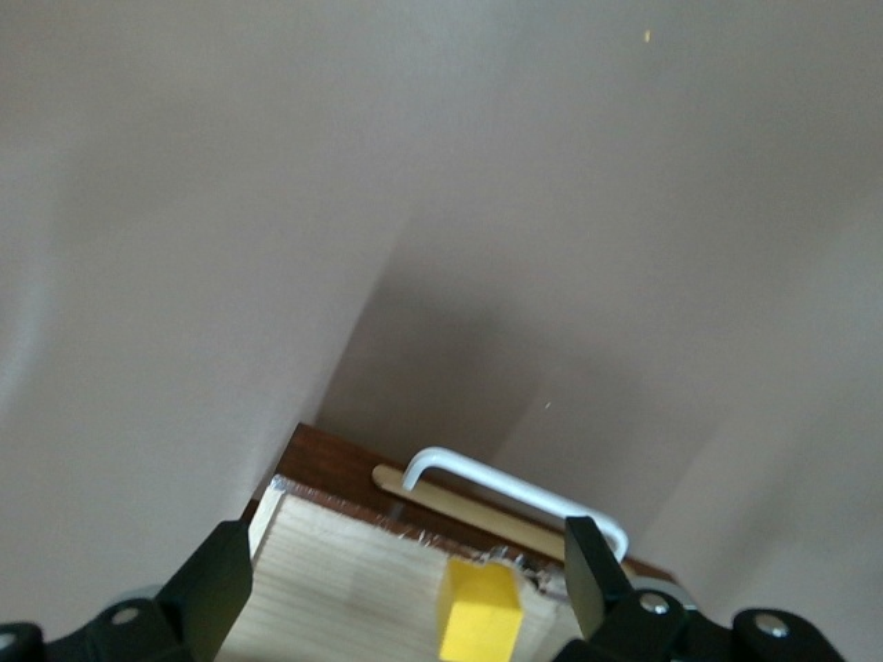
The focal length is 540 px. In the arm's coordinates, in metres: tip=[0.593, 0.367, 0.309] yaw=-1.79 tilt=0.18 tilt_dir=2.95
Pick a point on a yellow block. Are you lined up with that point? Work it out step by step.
Yellow block: at (479, 607)
Spot straight below the gripper: (426, 295)
Offset right in the image: about 0.034 m
Offset up in the image: about -0.171 m
Image right, in the arm's axes = (cos(yaw), sin(yaw)) = (cos(-1.79), sin(-1.79)) = (-0.217, -0.976)
Image up, in the arm's axes = (-sin(yaw), cos(yaw)) = (0.976, -0.217)
Move = offset right * image right + offset up * image up = 0.034 * (-0.217, -0.976) + (-0.171) * (0.976, -0.217) = (-0.174, 0.004) m
New position = tip + move = (0.593, 0.367) + (-0.174, 0.004) = (0.419, 0.371) m
Length of the move = sqrt((-0.174)^2 + 0.004^2) = 0.174 m
Lined up (within 0.02 m)? 0.174 >= 0.02, so no
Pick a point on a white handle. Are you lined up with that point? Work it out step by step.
White handle: at (436, 455)
Spot straight below the gripper: (426, 295)
Offset right in the image: about 0.007 m
Offset up in the image: about -0.072 m
Image right, in the arm's axes = (cos(yaw), sin(yaw)) = (cos(-1.79), sin(-1.79)) = (-0.217, -0.976)
Image up, in the arm's axes = (-sin(yaw), cos(yaw)) = (0.976, -0.217)
Move = offset right * image right + offset up * image up = 0.007 * (-0.217, -0.976) + (-0.072) * (0.976, -0.217) = (-0.072, 0.009) m
New position = tip + move = (0.593, 0.367) + (-0.072, 0.009) = (0.521, 0.376) m
Length of the move = sqrt((-0.072)^2 + 0.009^2) = 0.073 m
Lined up (within 0.02 m)? 0.073 >= 0.02, so no
